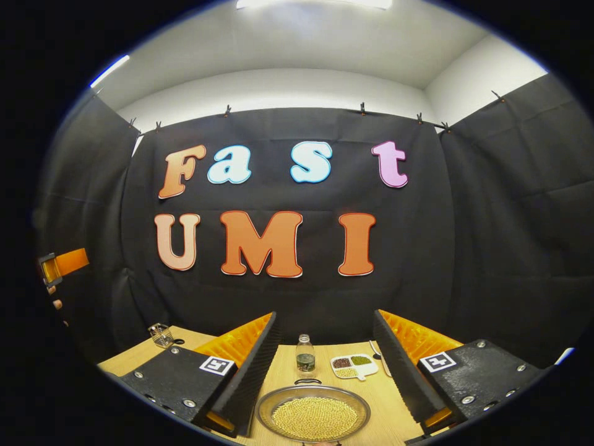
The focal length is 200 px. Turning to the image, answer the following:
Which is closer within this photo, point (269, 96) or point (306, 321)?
point (306, 321)

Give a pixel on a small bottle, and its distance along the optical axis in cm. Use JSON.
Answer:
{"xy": [305, 357], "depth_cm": 43.2}

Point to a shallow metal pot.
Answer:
(313, 414)

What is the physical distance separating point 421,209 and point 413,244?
202 mm

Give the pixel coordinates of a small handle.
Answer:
(308, 381)

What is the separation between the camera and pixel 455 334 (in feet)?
1.868

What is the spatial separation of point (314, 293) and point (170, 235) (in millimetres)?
700

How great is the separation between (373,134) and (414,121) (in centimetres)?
38.1

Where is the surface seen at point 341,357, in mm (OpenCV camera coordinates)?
(141, 550, 545)

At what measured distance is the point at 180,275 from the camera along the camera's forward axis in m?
0.752

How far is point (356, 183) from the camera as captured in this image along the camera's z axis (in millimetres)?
819

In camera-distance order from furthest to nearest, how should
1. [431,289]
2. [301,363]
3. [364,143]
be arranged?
[364,143] > [431,289] > [301,363]

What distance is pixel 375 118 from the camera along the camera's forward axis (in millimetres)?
922

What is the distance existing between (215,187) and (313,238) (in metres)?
0.500

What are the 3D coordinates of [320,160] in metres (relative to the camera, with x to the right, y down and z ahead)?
(0.098, -0.321, 0.848)

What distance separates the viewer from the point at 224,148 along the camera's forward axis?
34.15 inches

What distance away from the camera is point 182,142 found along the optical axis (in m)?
0.886

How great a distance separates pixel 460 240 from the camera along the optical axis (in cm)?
73.1

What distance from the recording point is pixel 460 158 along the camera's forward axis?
2.533ft

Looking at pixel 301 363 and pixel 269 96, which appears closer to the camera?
pixel 301 363
